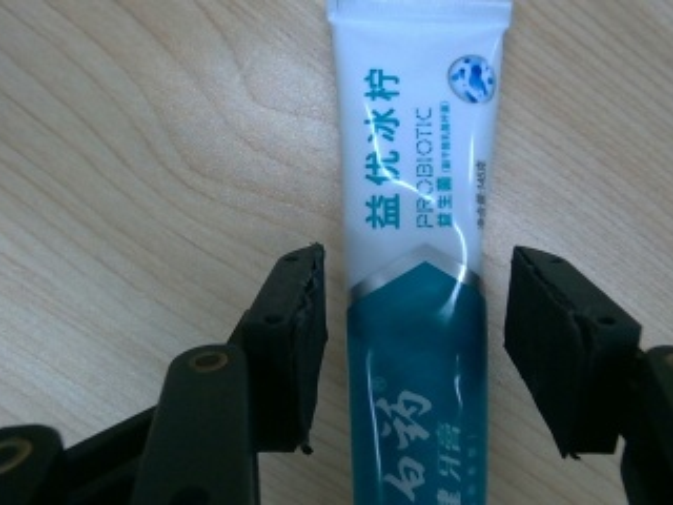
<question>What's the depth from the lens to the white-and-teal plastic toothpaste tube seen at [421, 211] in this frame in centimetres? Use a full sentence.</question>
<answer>The estimated depth of the white-and-teal plastic toothpaste tube seen at [421, 211] from the camera is 10.5 cm.</answer>
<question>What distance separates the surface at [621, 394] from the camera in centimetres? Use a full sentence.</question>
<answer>Looking through the camera, the surface at [621, 394] is about 6.7 cm away.</answer>
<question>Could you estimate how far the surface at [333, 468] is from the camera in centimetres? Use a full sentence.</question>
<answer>Looking through the camera, the surface at [333, 468] is about 12.8 cm away.</answer>
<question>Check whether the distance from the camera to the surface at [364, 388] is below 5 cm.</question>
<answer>No.</answer>
